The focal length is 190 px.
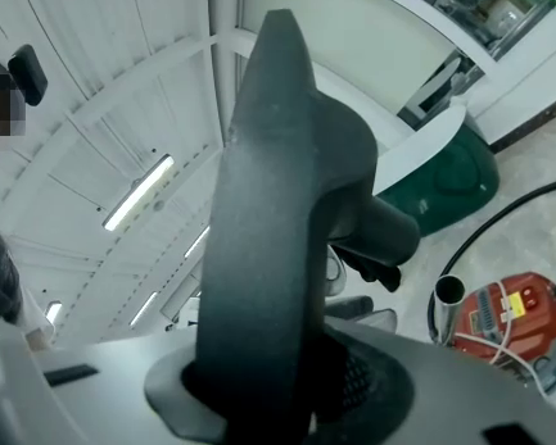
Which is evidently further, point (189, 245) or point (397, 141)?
point (189, 245)

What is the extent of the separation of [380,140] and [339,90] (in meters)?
0.568

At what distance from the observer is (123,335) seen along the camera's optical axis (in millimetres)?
4065

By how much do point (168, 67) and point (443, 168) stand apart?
2.335 meters

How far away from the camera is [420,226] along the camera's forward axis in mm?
1186

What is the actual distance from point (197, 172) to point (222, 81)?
5.152 ft

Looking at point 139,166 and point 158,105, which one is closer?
point 158,105

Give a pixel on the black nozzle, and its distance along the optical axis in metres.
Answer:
[270,182], 0.058 metres

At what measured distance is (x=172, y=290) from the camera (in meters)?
5.405

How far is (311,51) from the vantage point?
135.7 cm

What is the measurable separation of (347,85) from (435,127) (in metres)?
0.840

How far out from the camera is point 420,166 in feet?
2.911

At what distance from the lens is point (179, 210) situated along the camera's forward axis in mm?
3796

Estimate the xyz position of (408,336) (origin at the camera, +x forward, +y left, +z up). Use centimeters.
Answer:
(85.8, -71.8, -64.0)

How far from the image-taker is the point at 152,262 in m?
3.997

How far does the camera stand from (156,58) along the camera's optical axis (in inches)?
50.79

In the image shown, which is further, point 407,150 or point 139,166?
point 139,166

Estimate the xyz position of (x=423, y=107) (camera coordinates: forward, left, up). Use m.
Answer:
(1.490, -1.469, 1.169)
